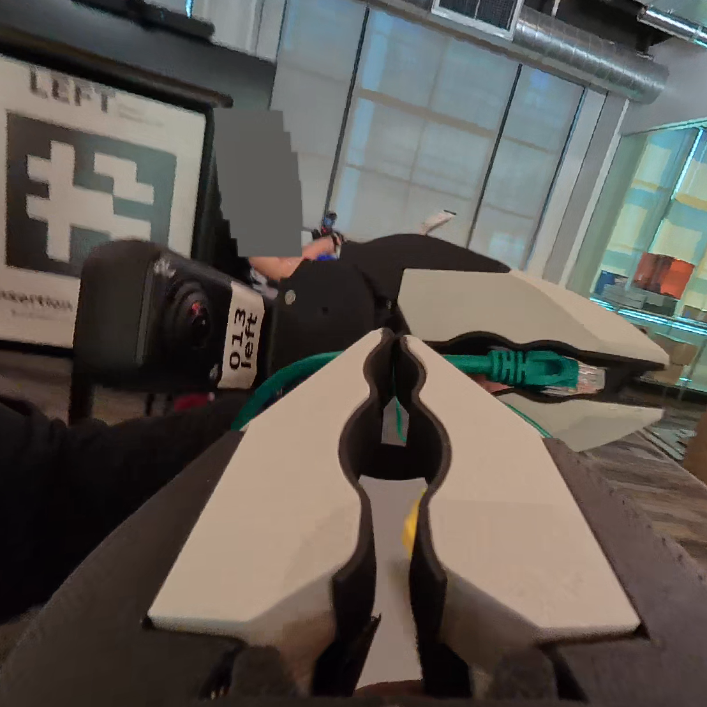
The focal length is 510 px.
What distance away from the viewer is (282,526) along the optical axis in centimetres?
7.6

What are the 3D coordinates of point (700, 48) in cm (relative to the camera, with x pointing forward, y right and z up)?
(411.4, 280.9, 241.7)

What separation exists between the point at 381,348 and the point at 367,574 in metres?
0.061

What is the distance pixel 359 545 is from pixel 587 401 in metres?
0.105

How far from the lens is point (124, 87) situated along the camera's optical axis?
55.3 centimetres

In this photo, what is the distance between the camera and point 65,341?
60.2 cm

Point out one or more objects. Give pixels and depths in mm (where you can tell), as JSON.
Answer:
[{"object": "framed poster", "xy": [78, 207], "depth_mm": 572}, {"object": "thin tie wire", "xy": [401, 416]}]

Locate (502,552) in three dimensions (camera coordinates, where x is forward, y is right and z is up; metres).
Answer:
(0.070, 0.021, -0.029)

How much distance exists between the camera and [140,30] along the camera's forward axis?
11.411 feet

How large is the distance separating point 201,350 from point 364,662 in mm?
435

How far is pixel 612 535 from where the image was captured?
0.071 meters

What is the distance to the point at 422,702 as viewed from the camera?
0.162 ft

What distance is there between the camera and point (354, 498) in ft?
0.262

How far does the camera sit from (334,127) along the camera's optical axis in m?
5.122
